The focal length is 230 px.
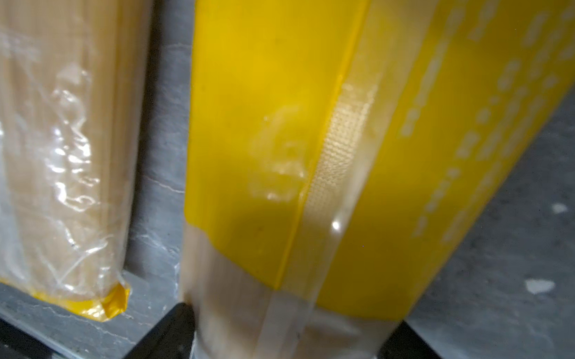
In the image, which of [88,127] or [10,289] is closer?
[88,127]

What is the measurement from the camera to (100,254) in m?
0.092

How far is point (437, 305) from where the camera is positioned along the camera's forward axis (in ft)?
0.294

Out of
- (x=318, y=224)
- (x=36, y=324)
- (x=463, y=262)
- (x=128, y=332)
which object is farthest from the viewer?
(x=36, y=324)

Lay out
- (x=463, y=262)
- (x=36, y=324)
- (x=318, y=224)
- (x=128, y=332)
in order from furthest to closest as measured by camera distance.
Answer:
(x=36, y=324) > (x=128, y=332) > (x=463, y=262) > (x=318, y=224)

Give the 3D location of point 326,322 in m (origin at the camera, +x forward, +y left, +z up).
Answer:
(0.065, -0.011, -0.037)

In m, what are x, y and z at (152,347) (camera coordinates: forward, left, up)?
(0.065, 0.038, -0.045)

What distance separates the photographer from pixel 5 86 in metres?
0.061

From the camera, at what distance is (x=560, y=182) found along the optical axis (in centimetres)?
6.7

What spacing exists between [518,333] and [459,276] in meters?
0.031

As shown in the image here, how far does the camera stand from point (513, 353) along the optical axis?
0.296 ft

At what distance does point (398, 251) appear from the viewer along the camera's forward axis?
2.16 inches

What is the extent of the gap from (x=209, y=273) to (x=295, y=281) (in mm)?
29

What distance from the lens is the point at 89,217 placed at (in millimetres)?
82

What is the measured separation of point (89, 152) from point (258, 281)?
6.4cm

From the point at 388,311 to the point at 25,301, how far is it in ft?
0.766

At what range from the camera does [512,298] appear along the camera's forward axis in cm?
8.2

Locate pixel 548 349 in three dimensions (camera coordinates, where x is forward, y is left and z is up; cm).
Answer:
(8.7, -9.5, -5.8)

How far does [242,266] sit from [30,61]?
0.244 ft

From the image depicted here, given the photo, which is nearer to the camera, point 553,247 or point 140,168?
point 553,247

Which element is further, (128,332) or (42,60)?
(128,332)

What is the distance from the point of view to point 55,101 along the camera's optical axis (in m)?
0.064

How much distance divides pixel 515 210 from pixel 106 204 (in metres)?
0.135
